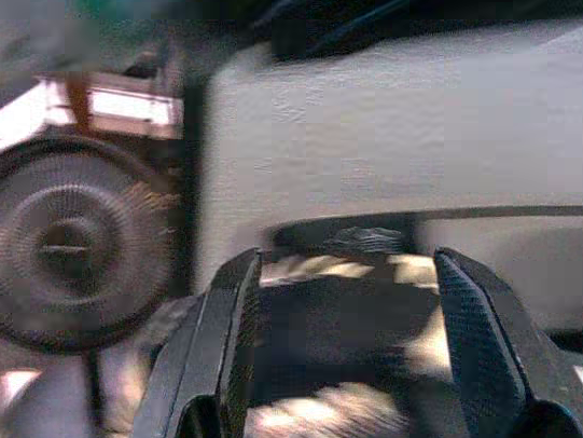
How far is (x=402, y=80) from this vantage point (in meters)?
0.397

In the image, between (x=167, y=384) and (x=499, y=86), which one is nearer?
(x=167, y=384)

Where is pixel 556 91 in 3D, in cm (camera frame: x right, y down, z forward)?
(26.2, -12.6, 41.6)

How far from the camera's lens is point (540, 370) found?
7.0 cm

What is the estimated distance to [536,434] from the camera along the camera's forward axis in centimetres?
7.0

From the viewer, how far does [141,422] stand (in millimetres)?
67

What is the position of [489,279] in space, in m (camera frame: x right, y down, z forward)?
(0.041, 0.013, 0.089)

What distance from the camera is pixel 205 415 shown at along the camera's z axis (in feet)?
0.233

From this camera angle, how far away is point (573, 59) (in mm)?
402

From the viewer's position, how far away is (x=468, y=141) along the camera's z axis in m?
0.431

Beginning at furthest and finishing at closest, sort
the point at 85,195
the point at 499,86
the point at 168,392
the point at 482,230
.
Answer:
the point at 85,195
the point at 499,86
the point at 482,230
the point at 168,392

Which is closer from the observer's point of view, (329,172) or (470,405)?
(470,405)

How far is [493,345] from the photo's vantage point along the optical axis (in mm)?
77

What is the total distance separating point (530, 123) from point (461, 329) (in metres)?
0.412

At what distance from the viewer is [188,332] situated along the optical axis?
0.081 m

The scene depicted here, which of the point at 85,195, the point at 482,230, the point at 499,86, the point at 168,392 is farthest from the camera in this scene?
the point at 85,195

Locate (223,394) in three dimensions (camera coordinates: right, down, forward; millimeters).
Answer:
(-11, 28, 71)

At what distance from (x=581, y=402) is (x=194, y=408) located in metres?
0.060

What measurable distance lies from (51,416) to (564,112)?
3.095 ft

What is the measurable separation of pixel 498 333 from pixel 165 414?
57 mm

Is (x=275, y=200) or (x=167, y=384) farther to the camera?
(x=275, y=200)

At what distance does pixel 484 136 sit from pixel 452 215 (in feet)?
0.698
